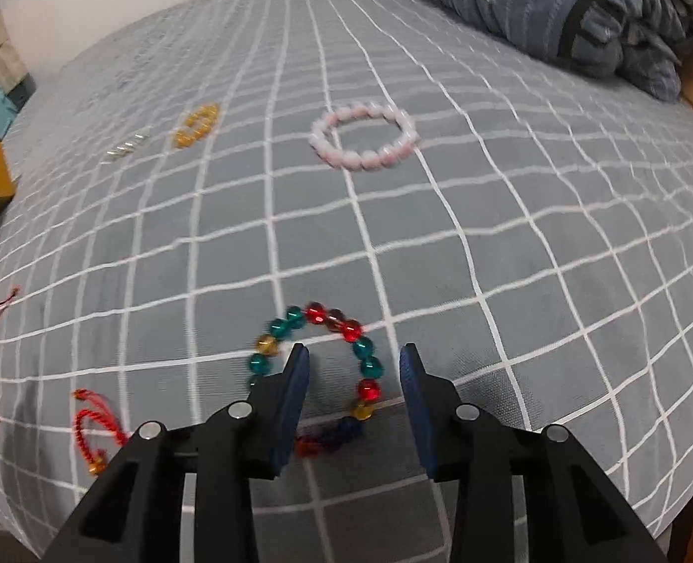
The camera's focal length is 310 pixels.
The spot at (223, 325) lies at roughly 0.14m from the camera.
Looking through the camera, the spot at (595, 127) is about 0.19m away.
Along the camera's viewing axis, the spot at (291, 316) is 0.14m out.
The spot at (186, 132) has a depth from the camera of 0.23m.
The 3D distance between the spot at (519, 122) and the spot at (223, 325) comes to 0.25m.
